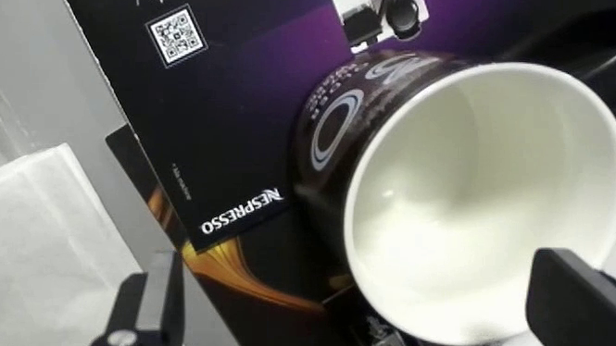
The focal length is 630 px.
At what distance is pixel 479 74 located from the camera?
0.615ft

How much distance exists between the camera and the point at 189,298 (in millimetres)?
278

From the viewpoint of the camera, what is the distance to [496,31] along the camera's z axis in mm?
280

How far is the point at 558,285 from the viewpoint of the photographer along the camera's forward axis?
153mm

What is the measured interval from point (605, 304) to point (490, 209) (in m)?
0.135

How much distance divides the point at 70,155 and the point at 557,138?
0.568 ft

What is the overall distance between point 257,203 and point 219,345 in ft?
0.229

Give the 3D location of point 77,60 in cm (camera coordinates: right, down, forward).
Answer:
(-9.2, -4.5, 24.5)

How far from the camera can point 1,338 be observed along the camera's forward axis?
0.790ft

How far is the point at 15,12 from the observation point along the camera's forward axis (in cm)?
23.6

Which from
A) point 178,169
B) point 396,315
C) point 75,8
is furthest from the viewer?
point 178,169

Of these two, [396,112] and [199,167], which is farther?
[199,167]

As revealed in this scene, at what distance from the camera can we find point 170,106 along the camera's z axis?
256 millimetres

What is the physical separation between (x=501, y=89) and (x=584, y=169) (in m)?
0.040

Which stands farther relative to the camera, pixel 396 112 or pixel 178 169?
pixel 178 169

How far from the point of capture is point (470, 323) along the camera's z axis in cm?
21.7

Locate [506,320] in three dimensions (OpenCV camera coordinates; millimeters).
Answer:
(64, 49, 217)

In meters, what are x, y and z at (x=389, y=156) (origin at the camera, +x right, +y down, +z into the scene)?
(0.034, -0.007, 0.276)

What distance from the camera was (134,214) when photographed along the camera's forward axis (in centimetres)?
26.3

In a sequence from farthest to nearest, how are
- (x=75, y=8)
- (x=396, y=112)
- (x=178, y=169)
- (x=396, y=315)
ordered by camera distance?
(x=178, y=169)
(x=75, y=8)
(x=396, y=315)
(x=396, y=112)

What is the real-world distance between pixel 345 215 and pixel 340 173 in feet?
0.047

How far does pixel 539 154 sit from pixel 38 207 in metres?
0.184
